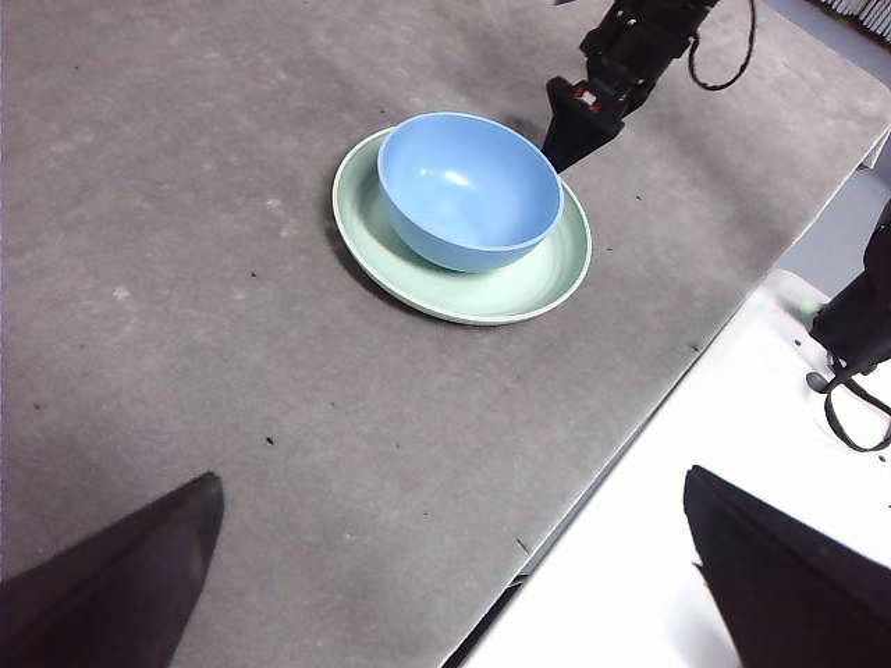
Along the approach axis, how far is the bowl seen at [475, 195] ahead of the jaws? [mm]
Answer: 416 millimetres
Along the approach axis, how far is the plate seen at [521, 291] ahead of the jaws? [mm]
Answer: 349 millimetres
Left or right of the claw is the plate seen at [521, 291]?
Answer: right
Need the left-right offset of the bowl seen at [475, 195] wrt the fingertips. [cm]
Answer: right by 1.5 centimetres
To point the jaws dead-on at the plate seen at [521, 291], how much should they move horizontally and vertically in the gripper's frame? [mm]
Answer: right by 48 millimetres and down by 64 millimetres
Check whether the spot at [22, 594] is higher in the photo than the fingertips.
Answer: no
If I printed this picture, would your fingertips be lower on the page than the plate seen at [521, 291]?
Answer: yes
